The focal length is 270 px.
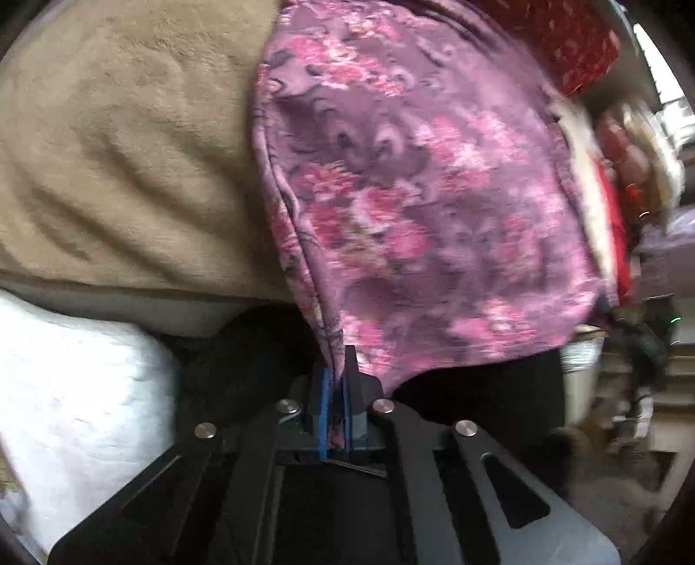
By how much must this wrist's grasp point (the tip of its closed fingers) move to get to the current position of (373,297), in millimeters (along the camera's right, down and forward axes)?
(18, -29, 16)

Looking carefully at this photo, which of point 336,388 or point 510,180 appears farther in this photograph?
point 510,180

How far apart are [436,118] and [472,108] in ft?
0.128

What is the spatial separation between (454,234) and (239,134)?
0.125 meters

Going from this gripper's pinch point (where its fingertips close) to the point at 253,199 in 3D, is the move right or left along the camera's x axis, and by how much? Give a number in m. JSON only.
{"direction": "left", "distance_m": 0.043}

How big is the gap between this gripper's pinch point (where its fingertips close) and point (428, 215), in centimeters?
8.7

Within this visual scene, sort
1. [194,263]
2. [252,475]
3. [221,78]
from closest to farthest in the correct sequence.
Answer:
[252,475], [221,78], [194,263]

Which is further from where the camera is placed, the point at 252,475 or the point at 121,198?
the point at 121,198

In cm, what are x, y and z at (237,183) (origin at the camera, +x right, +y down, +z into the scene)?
(-5.1, -5.0, 11.7)

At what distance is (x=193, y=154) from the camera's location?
4.15 inches

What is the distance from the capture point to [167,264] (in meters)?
0.124

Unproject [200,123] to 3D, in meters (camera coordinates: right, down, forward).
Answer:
(-0.068, -0.079, 0.099)

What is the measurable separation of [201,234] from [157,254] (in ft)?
0.093

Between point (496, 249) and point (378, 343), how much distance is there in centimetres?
9.5

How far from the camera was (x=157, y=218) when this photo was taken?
0.115 metres

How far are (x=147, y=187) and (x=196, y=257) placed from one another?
0.049m

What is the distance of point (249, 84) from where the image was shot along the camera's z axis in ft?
0.323

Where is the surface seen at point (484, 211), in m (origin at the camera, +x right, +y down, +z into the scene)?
(0.087, -0.045, 0.142)

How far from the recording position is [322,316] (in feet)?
0.341

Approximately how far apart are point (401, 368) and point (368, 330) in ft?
0.112

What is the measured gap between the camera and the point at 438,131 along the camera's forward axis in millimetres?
127

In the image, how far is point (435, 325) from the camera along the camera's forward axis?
0.153 m

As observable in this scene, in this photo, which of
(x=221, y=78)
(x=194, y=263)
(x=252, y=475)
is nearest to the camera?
(x=252, y=475)

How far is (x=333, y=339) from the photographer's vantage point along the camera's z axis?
104 millimetres

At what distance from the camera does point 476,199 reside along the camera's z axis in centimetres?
13.9

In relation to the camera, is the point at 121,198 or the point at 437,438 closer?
the point at 437,438

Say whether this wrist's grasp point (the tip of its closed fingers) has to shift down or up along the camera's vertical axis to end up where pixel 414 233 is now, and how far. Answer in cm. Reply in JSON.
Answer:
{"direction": "up", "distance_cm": 6.3}
